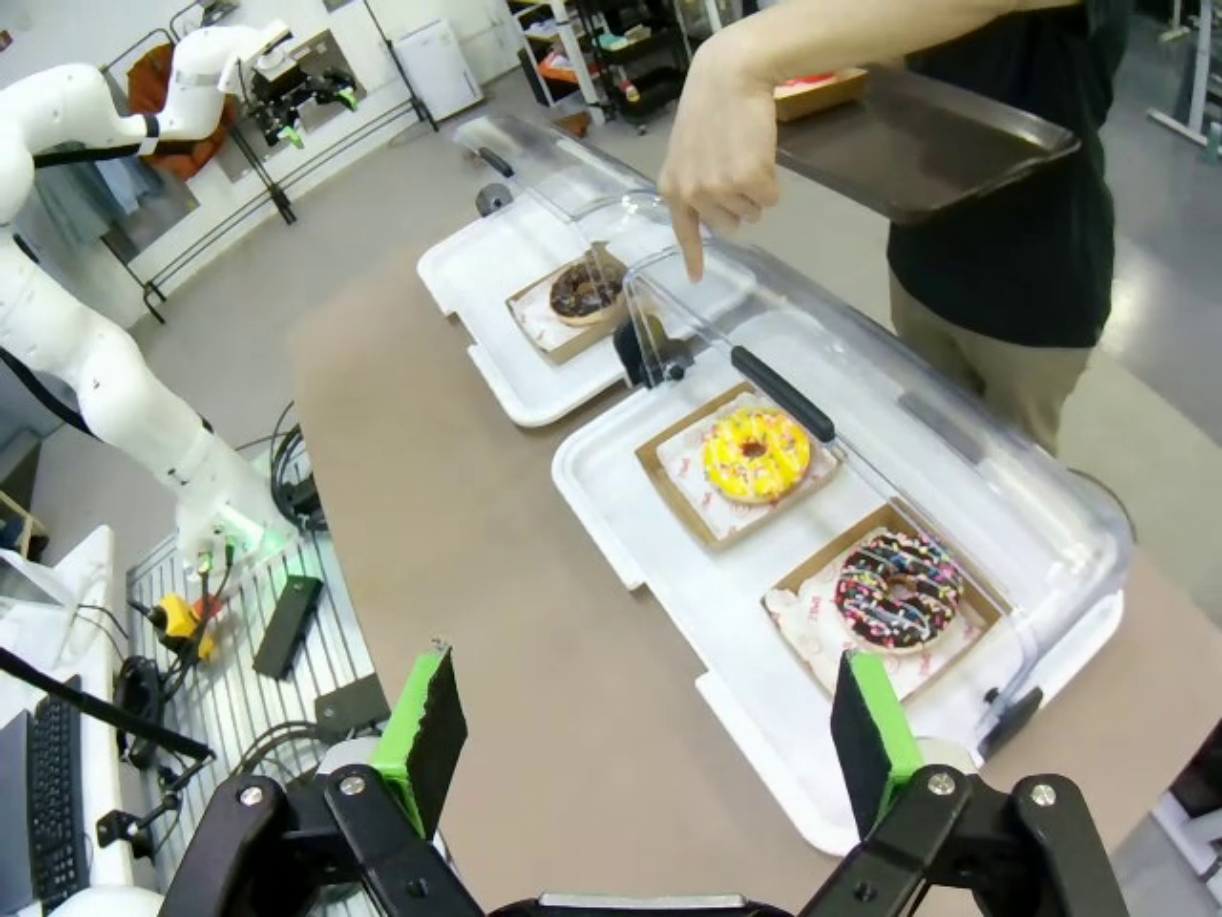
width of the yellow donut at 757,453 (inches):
3.7
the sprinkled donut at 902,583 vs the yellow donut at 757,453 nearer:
sprinkled donut
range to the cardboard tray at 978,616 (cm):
44.3
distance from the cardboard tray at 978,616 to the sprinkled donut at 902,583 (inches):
2.5
